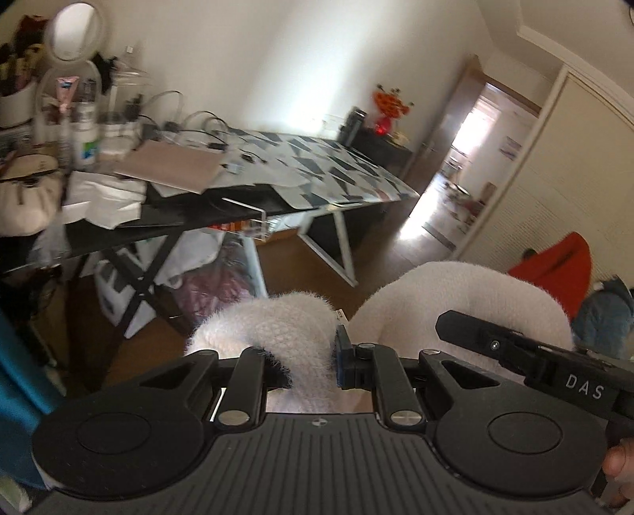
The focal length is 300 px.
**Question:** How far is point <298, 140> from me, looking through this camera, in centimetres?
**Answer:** Relative to the camera, point <298, 140> sits at a depth of 144.3 centimetres.

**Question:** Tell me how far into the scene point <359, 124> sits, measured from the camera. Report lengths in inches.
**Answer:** The distance from the camera to point <359, 124> is 66.0 inches.

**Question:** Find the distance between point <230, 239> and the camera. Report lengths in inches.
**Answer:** The estimated depth of point <230, 239> from the camera is 50.5 inches.

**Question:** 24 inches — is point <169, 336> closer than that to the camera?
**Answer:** No.

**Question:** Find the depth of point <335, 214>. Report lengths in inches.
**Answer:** In camera coordinates, point <335, 214> has a depth of 84.8 inches.

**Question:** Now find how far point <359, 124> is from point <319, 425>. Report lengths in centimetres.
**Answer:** distance from point <319, 425> to point <359, 124> is roughly 185.6 centimetres

